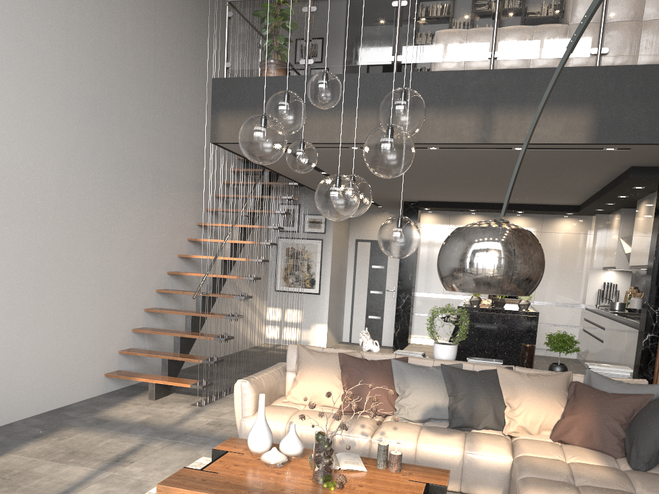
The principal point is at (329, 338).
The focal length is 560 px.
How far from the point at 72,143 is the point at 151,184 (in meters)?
1.33

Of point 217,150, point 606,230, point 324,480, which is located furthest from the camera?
point 606,230

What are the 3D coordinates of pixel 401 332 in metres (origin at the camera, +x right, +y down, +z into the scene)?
(1.24, -0.10, 9.62)

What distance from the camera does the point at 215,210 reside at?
310 inches

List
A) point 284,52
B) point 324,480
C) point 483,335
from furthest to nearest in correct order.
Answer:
point 483,335 → point 284,52 → point 324,480

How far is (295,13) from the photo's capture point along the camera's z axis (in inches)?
205

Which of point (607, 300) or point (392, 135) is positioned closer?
point (392, 135)

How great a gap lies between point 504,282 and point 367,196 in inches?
67.4

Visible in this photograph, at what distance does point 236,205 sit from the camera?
883cm

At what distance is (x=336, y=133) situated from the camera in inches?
202

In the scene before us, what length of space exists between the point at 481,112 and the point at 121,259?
399cm

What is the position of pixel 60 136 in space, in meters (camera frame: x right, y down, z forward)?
(-2.48, -1.87, 5.19)

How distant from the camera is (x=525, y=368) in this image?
4562 mm

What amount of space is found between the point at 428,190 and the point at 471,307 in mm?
2183

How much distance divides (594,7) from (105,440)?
4444mm

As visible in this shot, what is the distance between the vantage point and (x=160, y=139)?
6706 mm

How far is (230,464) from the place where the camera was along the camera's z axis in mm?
3288

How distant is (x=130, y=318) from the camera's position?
6.46 metres

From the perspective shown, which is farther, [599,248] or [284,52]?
[599,248]

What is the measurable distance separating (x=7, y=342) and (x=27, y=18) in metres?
2.73

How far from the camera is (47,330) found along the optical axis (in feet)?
17.3

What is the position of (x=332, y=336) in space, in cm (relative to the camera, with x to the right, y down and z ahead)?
(5, -5, 1059)

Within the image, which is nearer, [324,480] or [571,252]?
[324,480]
